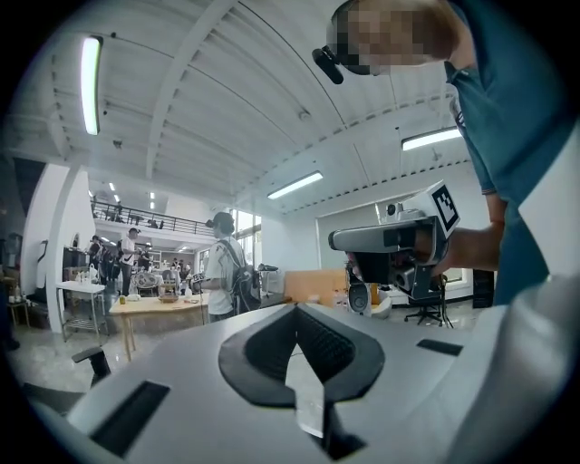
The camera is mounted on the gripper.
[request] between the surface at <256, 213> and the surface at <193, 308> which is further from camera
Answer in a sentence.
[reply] Given the surface at <256, 213> and the surface at <193, 308>, the farther one from the lens is the surface at <256, 213>.
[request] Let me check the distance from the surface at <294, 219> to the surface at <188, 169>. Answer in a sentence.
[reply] The distance separating the surface at <294, 219> and the surface at <188, 169> is roughly 315 cm.
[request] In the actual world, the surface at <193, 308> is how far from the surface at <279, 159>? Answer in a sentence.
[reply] The real-world distance between the surface at <193, 308> and the surface at <279, 159> is approximately 239 cm.
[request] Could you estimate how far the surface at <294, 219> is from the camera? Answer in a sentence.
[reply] From where the picture was taken, the surface at <294, 219> is about 434 cm away.
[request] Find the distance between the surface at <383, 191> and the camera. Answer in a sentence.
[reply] The scene depth at the surface at <383, 191> is 284 cm.
